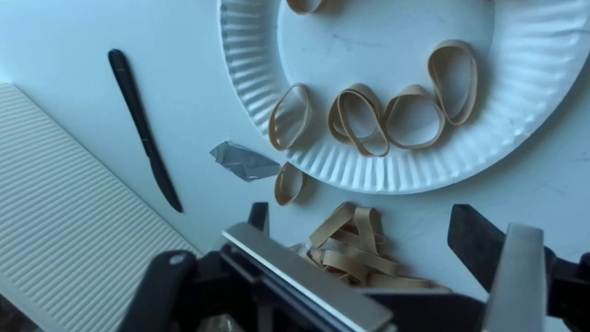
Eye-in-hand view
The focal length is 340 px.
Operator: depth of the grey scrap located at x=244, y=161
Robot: 32.8 cm from the camera.
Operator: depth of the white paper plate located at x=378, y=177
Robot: 27.2 cm from the camera.
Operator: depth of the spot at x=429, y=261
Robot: 30.1 cm from the camera.
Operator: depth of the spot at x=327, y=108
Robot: 26.4 cm from the camera.
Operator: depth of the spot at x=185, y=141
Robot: 34.6 cm from the camera.
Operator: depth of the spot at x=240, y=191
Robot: 35.0 cm from the camera.
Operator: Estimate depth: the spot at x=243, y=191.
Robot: It's roughly 34.9 cm from the lens.
